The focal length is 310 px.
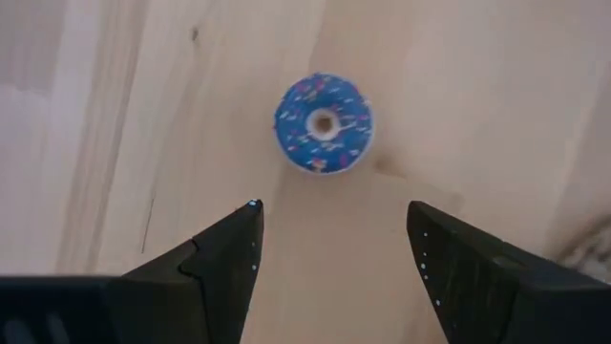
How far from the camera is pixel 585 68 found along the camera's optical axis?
14.9 centimetres

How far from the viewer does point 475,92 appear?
15.4 cm

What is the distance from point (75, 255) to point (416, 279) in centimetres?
19.1

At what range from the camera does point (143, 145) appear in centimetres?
16.7

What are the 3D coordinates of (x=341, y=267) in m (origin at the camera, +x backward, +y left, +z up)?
(-0.165, -0.020, -0.051)

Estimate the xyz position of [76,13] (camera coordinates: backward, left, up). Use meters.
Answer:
(-0.164, 0.122, 0.084)

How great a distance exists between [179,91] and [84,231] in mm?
97

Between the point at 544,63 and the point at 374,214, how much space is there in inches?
4.40

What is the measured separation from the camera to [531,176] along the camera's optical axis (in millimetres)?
155

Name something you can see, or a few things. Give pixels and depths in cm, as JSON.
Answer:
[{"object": "blue-iced donut", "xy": [323, 121], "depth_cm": 14.3}]

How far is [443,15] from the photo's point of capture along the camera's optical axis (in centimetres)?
15.3

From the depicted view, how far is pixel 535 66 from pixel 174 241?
0.681ft

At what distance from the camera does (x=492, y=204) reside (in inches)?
6.19

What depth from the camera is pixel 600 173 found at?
0.499 ft

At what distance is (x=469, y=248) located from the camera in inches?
2.85
